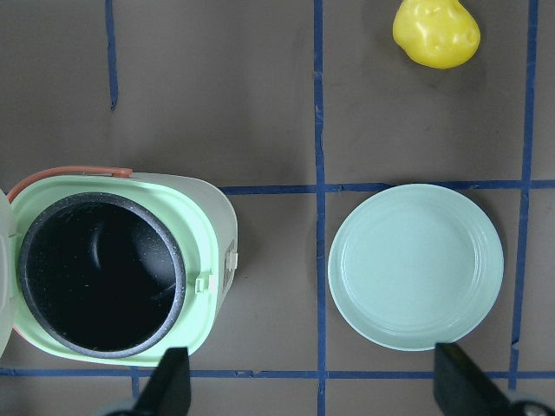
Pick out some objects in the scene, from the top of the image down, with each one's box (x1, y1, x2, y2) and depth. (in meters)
yellow pear: [393, 0, 480, 68]; 0.409 m
light green plate: [328, 185, 504, 351]; 0.484 m

